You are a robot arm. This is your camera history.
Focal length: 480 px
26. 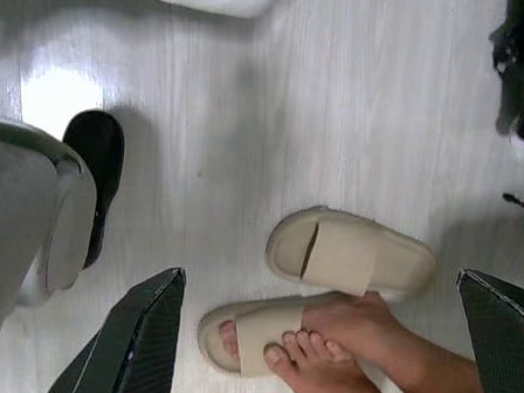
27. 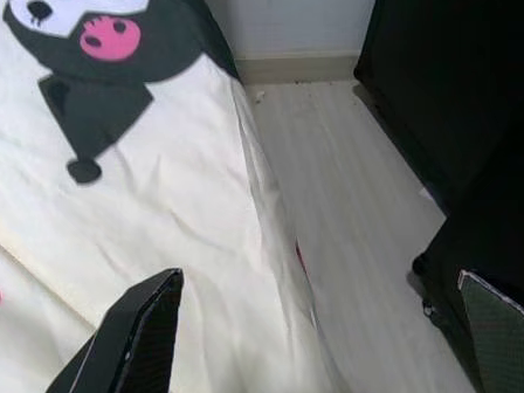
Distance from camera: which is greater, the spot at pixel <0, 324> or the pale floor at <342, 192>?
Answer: pale floor at <342, 192>
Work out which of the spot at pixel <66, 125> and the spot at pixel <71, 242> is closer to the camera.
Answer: spot at pixel <71, 242>
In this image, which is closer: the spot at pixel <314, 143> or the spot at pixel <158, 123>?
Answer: spot at pixel <158, 123>
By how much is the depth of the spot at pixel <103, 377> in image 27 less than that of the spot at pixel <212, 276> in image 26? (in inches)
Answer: 21.5
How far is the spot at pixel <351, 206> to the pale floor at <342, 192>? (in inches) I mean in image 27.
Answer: 1.6
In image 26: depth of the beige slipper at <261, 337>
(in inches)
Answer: 22.9
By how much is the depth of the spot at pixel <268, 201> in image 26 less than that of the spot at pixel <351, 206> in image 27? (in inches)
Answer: 11.8
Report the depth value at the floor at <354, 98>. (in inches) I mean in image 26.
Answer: 24.0
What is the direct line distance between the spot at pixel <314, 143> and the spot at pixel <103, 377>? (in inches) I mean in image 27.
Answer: 38.8
